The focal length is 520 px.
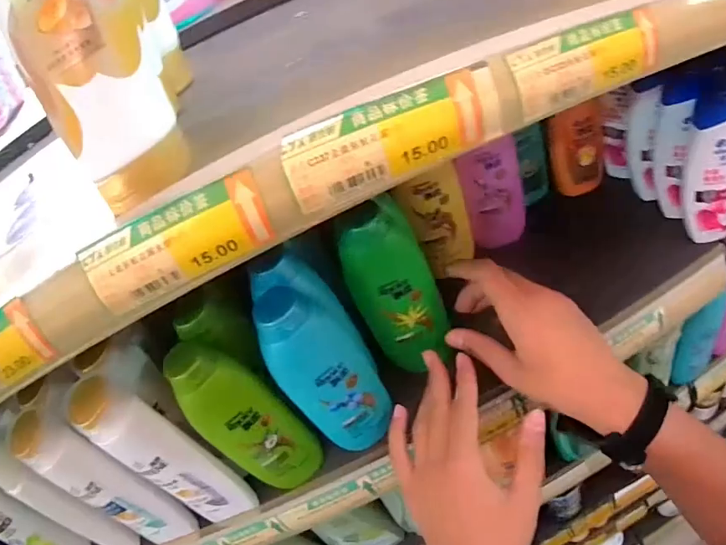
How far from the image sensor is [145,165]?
20.9cm

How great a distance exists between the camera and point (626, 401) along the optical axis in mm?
311

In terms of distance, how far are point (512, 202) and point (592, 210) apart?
0.134m

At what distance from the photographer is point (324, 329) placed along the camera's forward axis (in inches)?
12.94

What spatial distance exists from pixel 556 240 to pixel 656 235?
0.391 ft

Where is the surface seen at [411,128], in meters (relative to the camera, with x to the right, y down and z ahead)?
(0.019, -0.060, 0.209)

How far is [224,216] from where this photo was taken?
0.690 ft

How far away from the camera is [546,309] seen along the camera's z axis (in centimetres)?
33.2

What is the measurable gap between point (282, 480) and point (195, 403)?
0.384ft

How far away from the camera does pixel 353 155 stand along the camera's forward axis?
0.210 meters

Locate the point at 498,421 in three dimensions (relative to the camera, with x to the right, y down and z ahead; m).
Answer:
(0.106, 0.124, 0.400)

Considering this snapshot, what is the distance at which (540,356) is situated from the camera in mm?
329

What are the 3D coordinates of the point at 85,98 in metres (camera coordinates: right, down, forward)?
(-0.113, -0.064, 0.173)

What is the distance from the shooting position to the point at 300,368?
0.326 metres

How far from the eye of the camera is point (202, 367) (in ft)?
0.974

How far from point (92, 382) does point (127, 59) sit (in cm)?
20.3

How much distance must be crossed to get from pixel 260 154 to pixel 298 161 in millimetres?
16
